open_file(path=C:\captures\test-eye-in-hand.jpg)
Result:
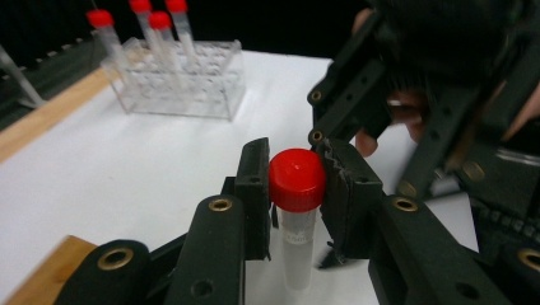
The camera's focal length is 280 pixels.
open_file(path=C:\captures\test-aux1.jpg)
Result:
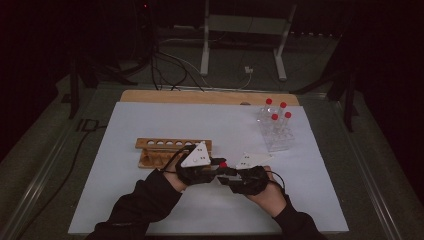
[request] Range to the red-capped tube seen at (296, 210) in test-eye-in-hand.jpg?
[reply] Roughly 87 mm from the viewpoint.
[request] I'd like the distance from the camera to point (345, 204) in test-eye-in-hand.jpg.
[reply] Roughly 76 mm from the viewpoint.
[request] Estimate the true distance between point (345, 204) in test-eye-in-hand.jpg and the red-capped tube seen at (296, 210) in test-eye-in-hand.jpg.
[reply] About 17 mm apart.
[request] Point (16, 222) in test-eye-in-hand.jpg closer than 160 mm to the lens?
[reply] no
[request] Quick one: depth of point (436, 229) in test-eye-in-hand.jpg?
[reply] Point (436, 229) in test-eye-in-hand.jpg sits about 62 mm away.
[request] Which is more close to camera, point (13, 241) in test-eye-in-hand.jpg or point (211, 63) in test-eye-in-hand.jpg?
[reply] The closer one is point (13, 241) in test-eye-in-hand.jpg.
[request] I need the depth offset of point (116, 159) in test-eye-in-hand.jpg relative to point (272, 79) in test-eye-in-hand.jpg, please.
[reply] Approximately -107 mm.
